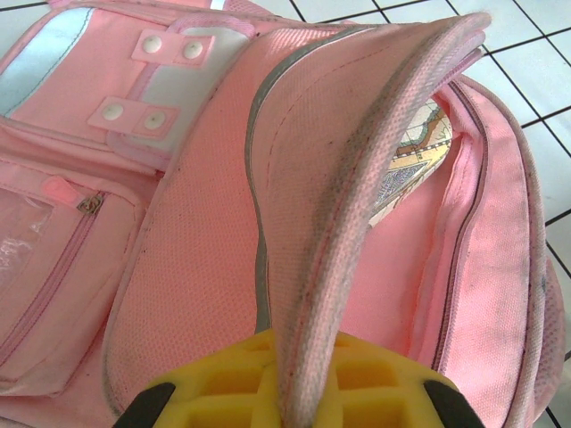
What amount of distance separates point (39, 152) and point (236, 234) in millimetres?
180

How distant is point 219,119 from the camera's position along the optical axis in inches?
7.75

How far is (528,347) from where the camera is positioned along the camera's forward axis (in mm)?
150

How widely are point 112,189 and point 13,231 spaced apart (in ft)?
0.219

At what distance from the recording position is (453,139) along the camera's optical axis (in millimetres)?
194

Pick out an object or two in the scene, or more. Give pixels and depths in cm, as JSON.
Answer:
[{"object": "printed book", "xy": [413, 156], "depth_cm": 18.2}]

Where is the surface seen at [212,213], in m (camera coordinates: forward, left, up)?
(0.173, 0.035, 0.001)

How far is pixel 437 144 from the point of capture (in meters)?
0.184

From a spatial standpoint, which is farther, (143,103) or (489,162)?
(143,103)

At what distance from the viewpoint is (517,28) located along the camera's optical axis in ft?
1.464

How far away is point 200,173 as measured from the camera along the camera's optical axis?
0.601 ft

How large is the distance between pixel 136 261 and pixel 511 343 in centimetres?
17.2

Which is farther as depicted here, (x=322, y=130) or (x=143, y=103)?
(x=143, y=103)

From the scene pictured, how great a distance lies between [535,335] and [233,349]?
0.143 metres

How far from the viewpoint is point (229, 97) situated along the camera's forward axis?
20.1 cm

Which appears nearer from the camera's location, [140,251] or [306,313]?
[306,313]

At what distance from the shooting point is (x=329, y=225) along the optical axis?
0.065m

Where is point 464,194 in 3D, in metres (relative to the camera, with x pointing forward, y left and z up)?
(0.186, -0.096, 0.011)
